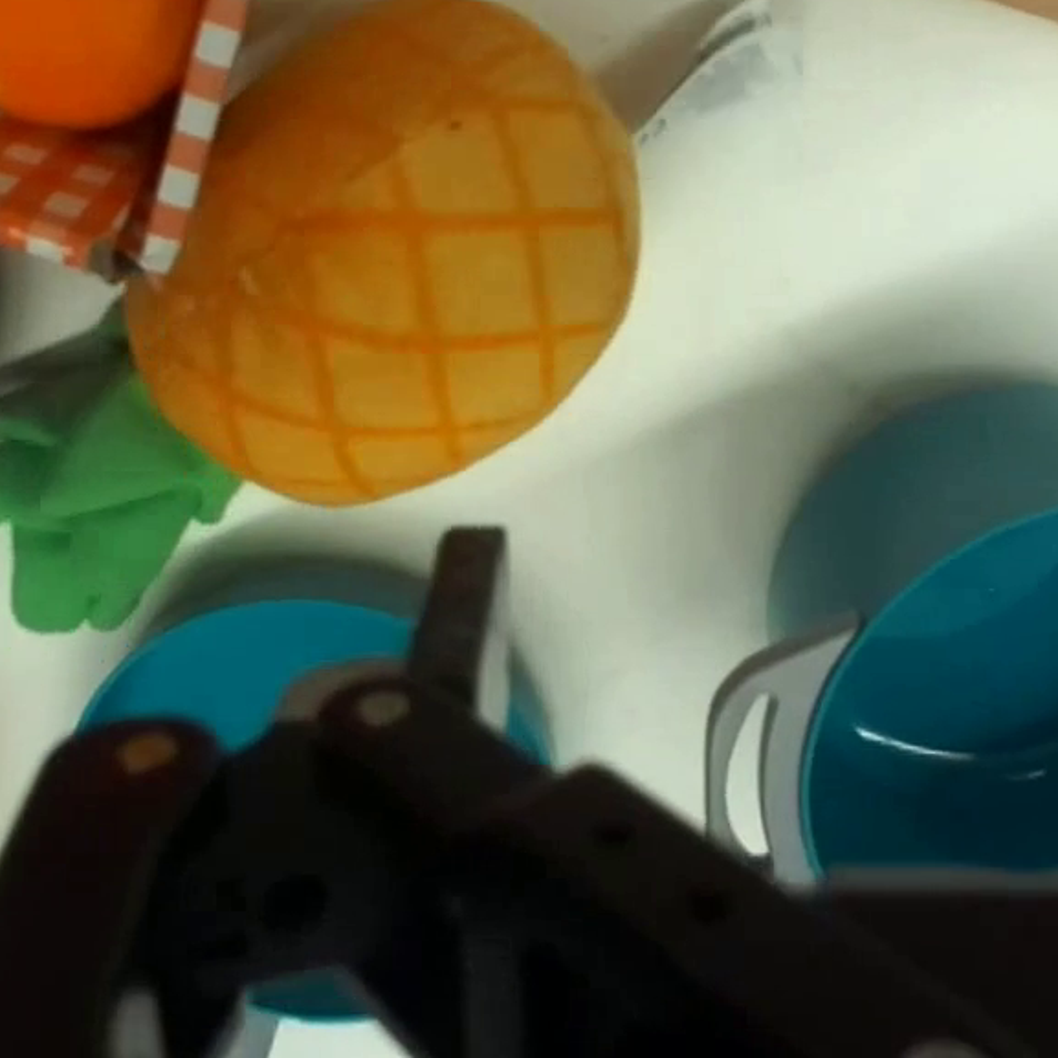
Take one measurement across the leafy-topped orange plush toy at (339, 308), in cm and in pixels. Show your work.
Real span: about 9.3 cm
Edge pixels: (202, 446), (578, 70)
Apparent span = sqrt((578 - 202)^2 + (446 - 70)^2) = 532 px
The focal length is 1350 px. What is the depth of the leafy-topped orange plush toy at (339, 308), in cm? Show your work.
Distance from the camera = focal length * real span / apparent span = 1350 * 9.3 / 532 = 23.6 cm
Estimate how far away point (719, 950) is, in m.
0.081
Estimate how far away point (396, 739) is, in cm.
11.2
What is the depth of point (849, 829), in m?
0.303
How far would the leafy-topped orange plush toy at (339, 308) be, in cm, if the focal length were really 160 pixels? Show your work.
Distance from the camera = focal length * real span / apparent span = 160 * 9.3 / 532 = 2.8 cm
